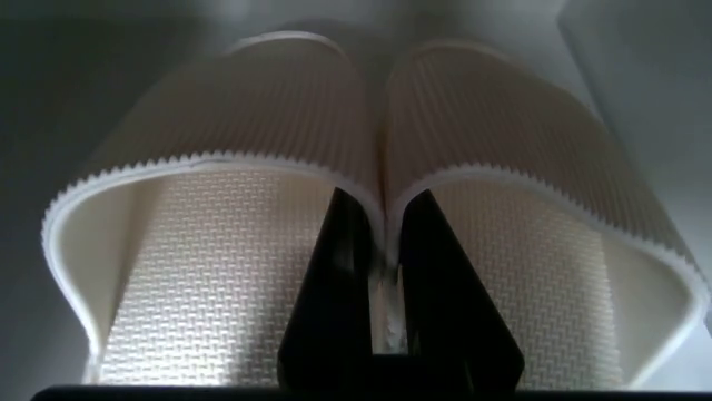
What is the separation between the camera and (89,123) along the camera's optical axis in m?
0.24

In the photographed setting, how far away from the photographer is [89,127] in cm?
23.8

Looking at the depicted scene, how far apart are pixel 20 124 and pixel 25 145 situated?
1.5cm

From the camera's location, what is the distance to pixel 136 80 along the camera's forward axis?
0.804 feet

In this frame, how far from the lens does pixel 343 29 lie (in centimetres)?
24.7

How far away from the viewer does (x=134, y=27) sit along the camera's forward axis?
9.54 inches

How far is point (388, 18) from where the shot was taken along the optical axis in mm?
246

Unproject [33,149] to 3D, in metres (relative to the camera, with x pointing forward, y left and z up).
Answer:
(0.226, 0.201, 0.030)

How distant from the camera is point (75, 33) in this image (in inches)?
9.36

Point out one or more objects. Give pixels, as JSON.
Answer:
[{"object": "white slippers", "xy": [378, 156]}]

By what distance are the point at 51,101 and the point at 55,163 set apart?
0.142 ft

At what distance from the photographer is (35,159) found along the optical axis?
0.22 m

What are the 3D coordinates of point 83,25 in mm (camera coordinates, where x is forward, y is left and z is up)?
(239, 179, 115)
